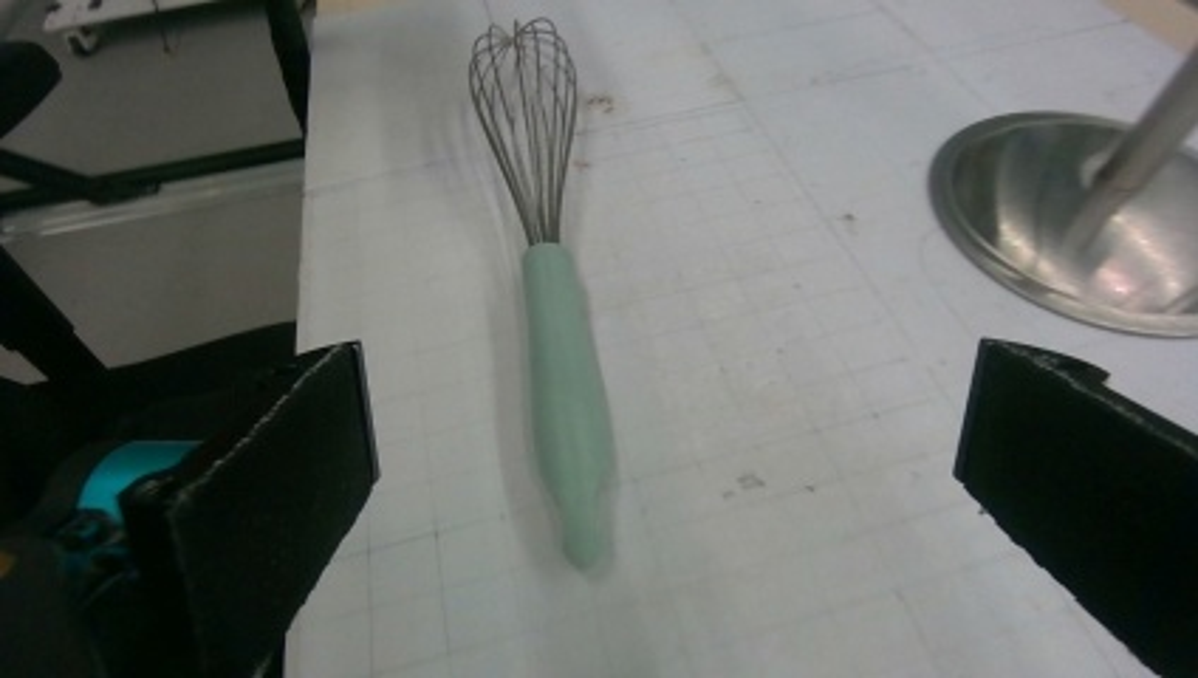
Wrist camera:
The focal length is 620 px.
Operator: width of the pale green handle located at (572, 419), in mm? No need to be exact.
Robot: 28 millimetres
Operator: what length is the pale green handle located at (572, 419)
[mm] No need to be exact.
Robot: 125 millimetres
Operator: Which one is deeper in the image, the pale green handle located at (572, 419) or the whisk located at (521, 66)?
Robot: the whisk
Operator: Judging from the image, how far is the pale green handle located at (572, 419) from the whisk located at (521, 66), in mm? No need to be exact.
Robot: 264 millimetres
